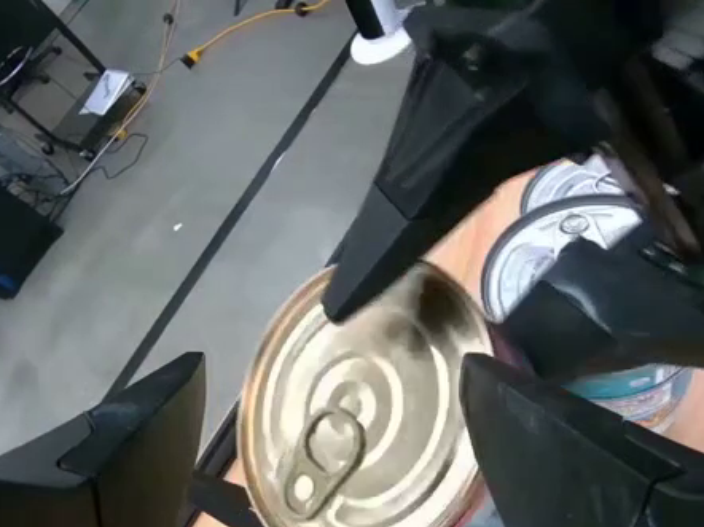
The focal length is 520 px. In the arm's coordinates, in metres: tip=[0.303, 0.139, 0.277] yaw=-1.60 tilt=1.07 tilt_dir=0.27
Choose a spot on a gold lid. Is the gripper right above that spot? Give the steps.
Gold lid: at (355, 452)
Where the gripper would land: (400, 444)
Error right in the image ≈ -0.013 m
Error up in the image ≈ 0.001 m
Image right, in the arm's axes = (cos(yaw), sin(yaw)) = (cos(-1.60), sin(-1.60)) = (-0.029, -1.000)
Image up, in the arm's axes = (-sin(yaw), cos(yaw)) = (1.000, -0.029)
Move = error right × image right + error up × image up = -0.013 × (-0.029, -1.000) + 0.001 × (1.000, -0.029) = (0.001, 0.013) m
Target = tip + move = (0.303, 0.139) + (0.001, 0.013) = (0.304, 0.152) m
Distance to move = √(0.001² + 0.013²) = 0.013 m
Lined up (within 0.02 m)? 0.013 < 0.02, so yes
